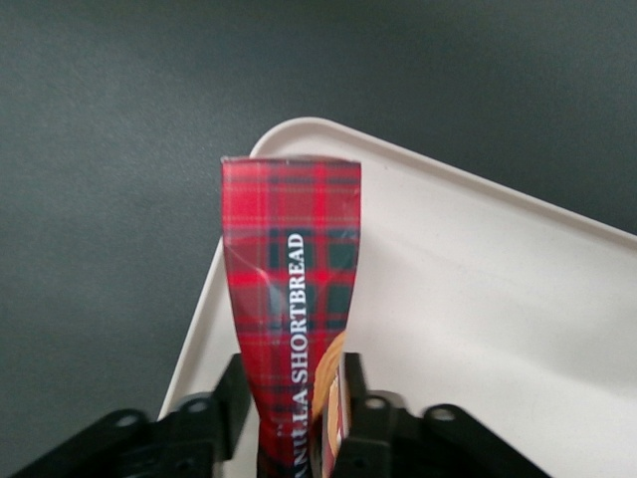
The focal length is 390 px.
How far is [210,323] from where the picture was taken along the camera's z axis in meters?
0.20

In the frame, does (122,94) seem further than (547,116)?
No

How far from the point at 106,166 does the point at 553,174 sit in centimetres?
25.5

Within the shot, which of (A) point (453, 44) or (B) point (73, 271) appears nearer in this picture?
(B) point (73, 271)

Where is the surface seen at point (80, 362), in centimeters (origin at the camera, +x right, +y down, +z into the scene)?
(-12.4, 6.1, 19.7)

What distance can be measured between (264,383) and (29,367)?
0.502 feet

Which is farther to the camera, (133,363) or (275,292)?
(133,363)

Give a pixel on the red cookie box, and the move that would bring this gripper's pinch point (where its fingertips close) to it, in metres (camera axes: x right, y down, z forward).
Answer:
(291, 298), offset (0.004, -0.037, -0.053)

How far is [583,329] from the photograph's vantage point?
228 mm

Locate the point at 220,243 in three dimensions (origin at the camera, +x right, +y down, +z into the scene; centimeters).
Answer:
(-5.4, 0.0, 20.7)

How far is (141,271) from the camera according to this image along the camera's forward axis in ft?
0.66

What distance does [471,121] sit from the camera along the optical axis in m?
0.23

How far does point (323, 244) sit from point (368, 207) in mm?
110

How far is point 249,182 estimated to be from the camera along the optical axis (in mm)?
109

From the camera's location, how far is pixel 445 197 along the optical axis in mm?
221

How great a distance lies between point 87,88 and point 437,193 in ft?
0.65

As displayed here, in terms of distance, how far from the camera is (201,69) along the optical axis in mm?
209

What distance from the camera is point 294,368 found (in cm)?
11.4
